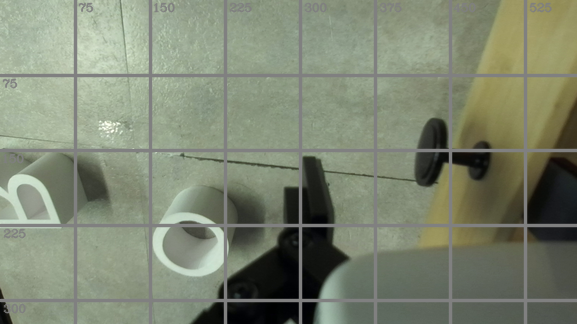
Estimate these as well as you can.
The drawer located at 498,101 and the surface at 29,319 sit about 50.2 cm from each other.
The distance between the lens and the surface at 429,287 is 7.4 cm.
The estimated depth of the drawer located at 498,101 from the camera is 16.6 cm.
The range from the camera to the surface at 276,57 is 27.0 cm.
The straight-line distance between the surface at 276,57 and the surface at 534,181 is 18.3 cm.
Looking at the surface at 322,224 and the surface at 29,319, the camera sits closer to the surface at 322,224.
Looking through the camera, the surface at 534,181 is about 13.8 cm away.
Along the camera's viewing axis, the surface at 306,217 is 12.0 cm out.
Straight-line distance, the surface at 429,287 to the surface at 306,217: 5.1 cm.
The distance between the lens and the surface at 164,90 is 28.7 cm.
